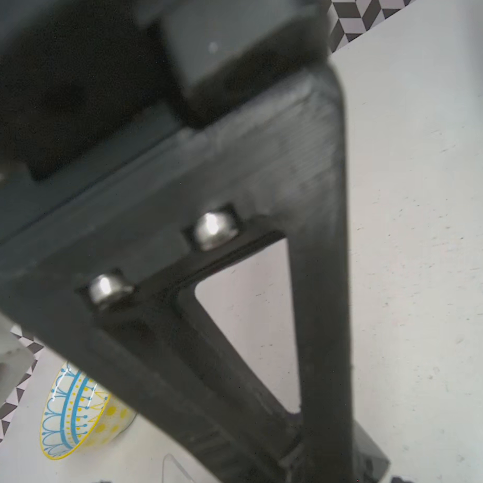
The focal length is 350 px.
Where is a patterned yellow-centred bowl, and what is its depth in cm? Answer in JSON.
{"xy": [70, 418], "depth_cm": 36.0}
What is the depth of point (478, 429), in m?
0.18
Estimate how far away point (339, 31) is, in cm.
43.0
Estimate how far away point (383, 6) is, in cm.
39.4
